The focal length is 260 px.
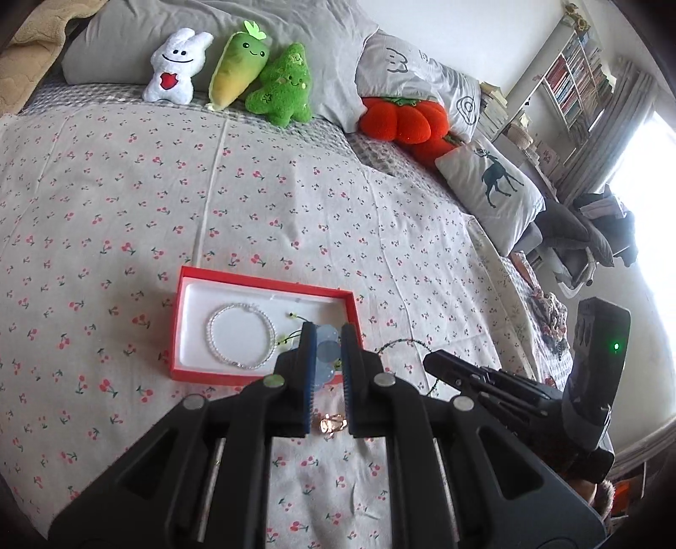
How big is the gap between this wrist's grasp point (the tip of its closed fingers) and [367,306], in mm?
231

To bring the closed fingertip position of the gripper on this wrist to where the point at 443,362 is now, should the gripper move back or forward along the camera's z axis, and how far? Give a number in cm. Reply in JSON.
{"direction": "forward", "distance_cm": 4.8}

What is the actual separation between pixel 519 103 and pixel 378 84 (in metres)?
1.095

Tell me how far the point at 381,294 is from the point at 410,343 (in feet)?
0.279

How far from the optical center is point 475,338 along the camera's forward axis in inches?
16.88

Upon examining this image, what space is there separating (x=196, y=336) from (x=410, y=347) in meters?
0.284

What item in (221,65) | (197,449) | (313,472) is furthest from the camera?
(221,65)

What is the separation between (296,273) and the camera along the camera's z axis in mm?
318

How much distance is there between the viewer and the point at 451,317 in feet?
1.423

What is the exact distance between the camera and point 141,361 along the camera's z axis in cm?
18.0

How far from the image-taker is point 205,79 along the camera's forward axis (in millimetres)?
417

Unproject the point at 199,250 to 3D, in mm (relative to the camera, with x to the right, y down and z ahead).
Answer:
(-147, -18, 273)

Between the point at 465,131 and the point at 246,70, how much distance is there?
3.156 feet

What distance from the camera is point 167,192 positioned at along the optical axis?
0.292m

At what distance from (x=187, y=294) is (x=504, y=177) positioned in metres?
0.954

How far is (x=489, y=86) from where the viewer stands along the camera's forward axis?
2.900 feet

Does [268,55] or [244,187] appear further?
[268,55]

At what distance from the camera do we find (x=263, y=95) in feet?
1.533

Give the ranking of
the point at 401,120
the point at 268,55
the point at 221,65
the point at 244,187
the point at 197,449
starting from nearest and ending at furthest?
the point at 197,449 < the point at 244,187 < the point at 221,65 < the point at 268,55 < the point at 401,120

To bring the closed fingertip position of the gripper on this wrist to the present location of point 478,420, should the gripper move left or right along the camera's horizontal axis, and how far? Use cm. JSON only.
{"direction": "right", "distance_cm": 4.2}

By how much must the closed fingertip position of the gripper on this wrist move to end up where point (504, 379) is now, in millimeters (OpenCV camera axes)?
(147, 59, 32)

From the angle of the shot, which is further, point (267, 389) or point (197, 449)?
point (267, 389)

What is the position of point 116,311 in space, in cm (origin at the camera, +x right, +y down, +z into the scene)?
(-20.4, 4.4, 18.9)

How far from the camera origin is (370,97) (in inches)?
29.73

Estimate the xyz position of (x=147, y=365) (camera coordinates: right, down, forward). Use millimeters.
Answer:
(-163, 90, 182)

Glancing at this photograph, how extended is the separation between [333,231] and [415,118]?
0.566 metres

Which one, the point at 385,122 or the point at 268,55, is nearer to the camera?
the point at 268,55
